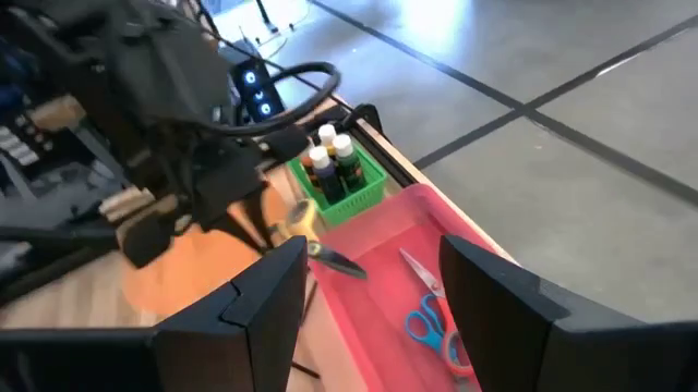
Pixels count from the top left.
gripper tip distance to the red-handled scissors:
307 millimetres
